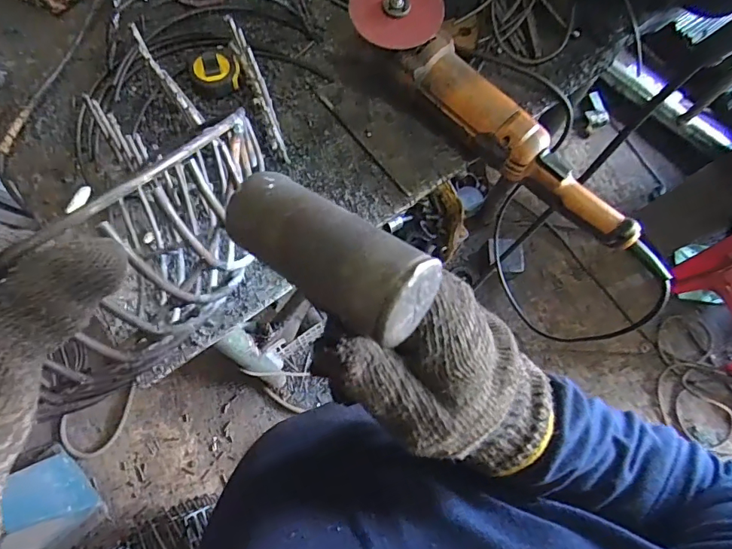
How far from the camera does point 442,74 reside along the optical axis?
1.628 feet

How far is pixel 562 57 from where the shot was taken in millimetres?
575

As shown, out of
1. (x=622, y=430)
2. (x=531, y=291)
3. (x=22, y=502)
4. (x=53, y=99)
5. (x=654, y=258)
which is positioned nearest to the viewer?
(x=622, y=430)

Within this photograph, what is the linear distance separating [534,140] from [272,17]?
1.215ft

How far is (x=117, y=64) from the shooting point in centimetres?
54.5

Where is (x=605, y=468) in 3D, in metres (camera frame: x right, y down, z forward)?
(0.143, 0.116, 0.283)

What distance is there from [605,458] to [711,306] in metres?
1.361

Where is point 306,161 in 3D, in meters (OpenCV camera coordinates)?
(-0.069, -0.130, 0.535)

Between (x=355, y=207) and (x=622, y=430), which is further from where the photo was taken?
(x=355, y=207)

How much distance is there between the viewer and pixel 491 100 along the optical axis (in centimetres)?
49.8

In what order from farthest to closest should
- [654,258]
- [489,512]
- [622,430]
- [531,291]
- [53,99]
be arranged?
[531,291]
[53,99]
[654,258]
[622,430]
[489,512]

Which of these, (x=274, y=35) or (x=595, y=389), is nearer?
(x=274, y=35)

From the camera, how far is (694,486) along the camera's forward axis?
291 mm

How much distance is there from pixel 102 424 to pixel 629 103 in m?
1.870

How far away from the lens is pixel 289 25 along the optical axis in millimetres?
601

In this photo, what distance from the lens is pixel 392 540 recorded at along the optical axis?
25.0 centimetres

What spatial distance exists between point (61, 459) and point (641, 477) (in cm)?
138.0

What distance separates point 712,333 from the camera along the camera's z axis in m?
1.388

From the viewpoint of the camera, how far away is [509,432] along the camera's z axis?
0.257 meters

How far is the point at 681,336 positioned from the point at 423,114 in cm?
123.8

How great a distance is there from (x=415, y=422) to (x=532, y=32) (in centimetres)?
55.5

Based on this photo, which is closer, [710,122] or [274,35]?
[274,35]

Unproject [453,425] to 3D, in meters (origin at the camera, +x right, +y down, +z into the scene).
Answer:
(0.041, 0.070, 0.218)
